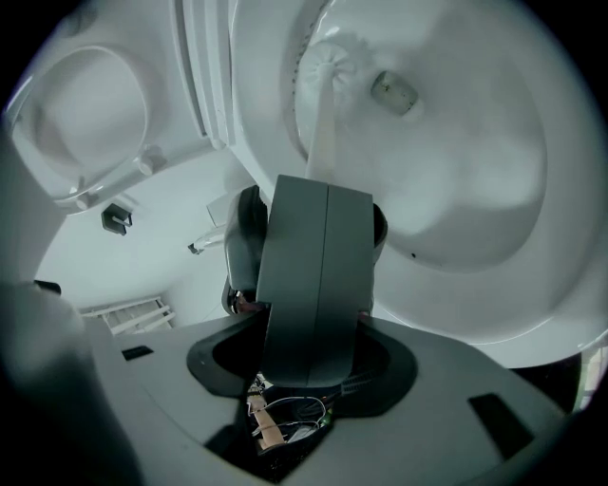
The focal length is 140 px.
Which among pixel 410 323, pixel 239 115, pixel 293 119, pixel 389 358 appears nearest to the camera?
pixel 389 358

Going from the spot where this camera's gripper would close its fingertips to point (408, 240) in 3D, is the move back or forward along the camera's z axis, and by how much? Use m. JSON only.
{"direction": "forward", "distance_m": 0.105}

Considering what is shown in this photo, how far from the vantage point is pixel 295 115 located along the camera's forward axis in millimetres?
230

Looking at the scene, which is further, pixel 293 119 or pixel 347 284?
pixel 293 119

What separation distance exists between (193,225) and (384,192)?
1.56 meters

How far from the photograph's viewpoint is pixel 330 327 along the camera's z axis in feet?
0.26

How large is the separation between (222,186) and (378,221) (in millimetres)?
1234

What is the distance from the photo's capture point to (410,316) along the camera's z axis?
12.4cm

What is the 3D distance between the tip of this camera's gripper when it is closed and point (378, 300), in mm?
102

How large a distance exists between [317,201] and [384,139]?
0.850 feet

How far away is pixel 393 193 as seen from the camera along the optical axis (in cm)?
22.2

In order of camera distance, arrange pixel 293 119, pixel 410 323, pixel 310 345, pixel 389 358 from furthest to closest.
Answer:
pixel 293 119 > pixel 410 323 > pixel 310 345 > pixel 389 358

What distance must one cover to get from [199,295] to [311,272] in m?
3.32

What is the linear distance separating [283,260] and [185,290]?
11.194ft

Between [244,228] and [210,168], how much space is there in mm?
1030

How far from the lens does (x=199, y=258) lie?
2036 millimetres

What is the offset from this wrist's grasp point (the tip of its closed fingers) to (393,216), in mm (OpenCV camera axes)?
(159, -98, 117)

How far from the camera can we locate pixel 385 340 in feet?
0.20

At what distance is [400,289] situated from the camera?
0.487 feet

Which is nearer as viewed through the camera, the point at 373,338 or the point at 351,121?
the point at 373,338

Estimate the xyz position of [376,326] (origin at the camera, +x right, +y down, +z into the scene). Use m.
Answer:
(0.044, 0.052, 0.077)

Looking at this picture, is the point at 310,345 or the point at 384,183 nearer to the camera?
the point at 310,345

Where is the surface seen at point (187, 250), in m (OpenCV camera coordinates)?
(-1.491, 0.093, 1.534)

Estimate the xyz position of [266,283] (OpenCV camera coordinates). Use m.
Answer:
(-0.021, 0.022, 0.077)

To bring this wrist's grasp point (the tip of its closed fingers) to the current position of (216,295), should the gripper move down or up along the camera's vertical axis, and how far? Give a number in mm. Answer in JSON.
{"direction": "down", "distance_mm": 1006}

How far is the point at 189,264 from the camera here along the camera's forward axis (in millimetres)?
1955

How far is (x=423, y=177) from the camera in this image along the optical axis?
194mm
